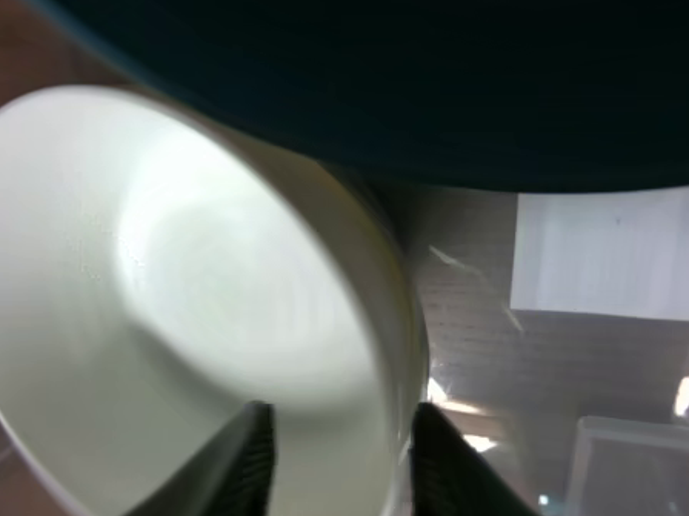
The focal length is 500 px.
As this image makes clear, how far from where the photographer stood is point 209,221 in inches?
5.10

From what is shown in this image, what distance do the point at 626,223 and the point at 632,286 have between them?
19 mm

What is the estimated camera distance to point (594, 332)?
0.151 meters

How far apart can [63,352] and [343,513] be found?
0.291 ft

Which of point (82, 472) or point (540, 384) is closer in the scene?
point (82, 472)

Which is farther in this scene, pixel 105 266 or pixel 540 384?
pixel 540 384

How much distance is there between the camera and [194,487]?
0.061 m

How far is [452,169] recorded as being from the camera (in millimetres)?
52

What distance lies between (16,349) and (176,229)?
2.06 inches

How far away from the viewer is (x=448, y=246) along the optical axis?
0.151 meters

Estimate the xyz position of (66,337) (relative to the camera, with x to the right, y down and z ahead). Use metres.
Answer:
(-0.078, 0.022, 0.138)

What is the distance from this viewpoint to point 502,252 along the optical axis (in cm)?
14.8

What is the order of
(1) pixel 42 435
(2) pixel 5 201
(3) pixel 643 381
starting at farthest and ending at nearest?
(3) pixel 643 381, (1) pixel 42 435, (2) pixel 5 201

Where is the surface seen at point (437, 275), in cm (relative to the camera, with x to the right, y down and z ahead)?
(2.9, 0.6, 15.5)

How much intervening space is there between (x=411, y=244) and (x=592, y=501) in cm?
11.3

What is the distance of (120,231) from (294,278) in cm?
5.1

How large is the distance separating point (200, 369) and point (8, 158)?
78mm

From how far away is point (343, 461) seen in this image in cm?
12.2

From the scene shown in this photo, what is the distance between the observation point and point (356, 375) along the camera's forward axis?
12.9 centimetres

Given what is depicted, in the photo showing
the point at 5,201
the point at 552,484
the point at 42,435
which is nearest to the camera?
the point at 5,201

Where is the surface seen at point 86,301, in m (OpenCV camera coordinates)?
(-0.073, 0.012, 0.140)

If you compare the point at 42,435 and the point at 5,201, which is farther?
the point at 42,435

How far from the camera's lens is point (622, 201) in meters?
0.135
